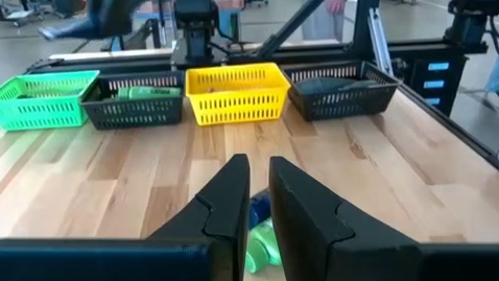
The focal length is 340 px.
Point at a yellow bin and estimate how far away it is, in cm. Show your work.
Position in the image: (236, 93)
Endpoints: (188, 98), (287, 89)
Span in the image = sqrt((287 - 188)^2 + (98 - 89)^2) = 99 px
Actual span ≈ 14.4 cm
Depth = focal length * actual span / span in the image = 340 * 14.4 / 99 = 49.5 cm
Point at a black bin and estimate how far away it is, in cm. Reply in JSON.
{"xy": [357, 100], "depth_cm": 50.5}
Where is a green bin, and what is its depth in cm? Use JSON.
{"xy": [34, 102], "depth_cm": 50.0}
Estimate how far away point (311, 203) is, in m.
0.073
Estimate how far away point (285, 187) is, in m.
0.085
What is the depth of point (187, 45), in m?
0.729
